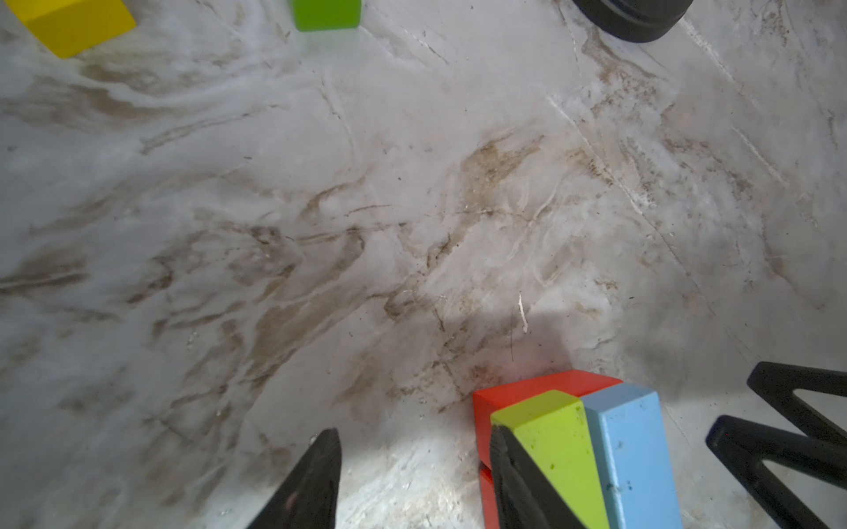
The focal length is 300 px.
After rotating the image 180 degrees, is the lime green wooden brick at (545,421) on the right or left of the yellow wooden cube at (72,24)?
=> Left.
If I'm facing the camera, should I look to my right or left of the light blue wooden brick at (624,408) to find the yellow wooden cube at (72,24)?
=> Right.
To get the light blue wooden brick at (624,408) out of the picture by the shortest sideways route, do I slide it left or right?
=> Right.
